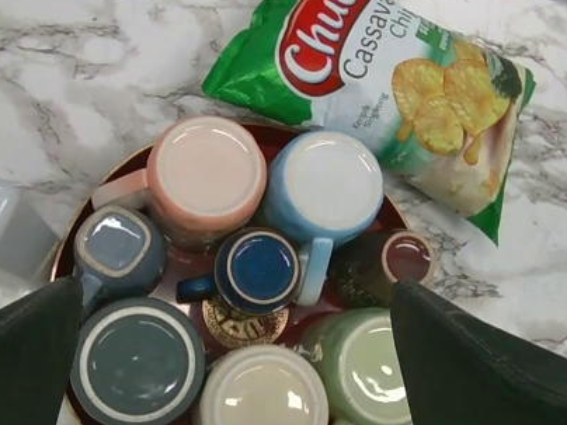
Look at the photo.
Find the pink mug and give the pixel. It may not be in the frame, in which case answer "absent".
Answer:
x=208, y=173
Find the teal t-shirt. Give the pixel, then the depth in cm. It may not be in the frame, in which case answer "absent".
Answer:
absent
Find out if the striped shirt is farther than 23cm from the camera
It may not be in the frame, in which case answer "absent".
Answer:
absent
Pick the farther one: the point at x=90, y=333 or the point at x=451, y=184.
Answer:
The point at x=451, y=184 is deeper.
